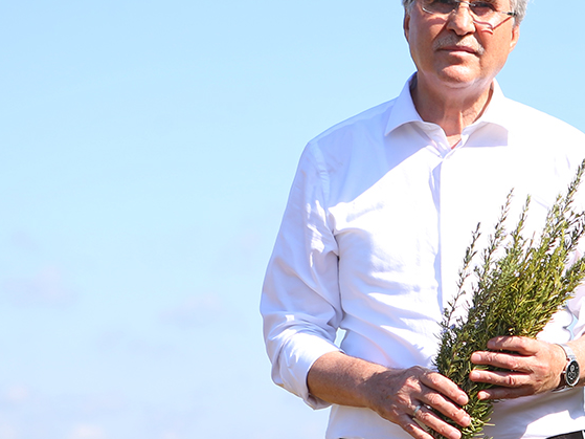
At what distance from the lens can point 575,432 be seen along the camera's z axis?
2.83 meters

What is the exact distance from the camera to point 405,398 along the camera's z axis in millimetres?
2558

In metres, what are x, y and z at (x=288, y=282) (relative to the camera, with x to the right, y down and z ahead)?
(-0.01, 0.16, 3.08)

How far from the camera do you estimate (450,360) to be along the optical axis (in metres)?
2.62

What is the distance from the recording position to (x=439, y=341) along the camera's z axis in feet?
9.23

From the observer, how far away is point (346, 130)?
3131 mm

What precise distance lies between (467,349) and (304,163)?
2.43 feet

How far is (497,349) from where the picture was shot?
261 centimetres

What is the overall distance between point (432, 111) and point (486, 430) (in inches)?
32.9

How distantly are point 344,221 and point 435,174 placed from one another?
9.9 inches

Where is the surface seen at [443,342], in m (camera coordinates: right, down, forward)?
(0.33, 0.27, 2.69)

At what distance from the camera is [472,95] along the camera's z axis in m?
3.02

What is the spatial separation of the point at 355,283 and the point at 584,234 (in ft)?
1.84

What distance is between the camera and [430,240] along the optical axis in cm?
292

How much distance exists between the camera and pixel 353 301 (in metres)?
2.98

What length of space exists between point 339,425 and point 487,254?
0.56 meters

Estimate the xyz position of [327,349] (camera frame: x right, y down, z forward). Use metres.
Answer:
(0.08, 0.30, 2.85)

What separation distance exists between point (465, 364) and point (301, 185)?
718 millimetres
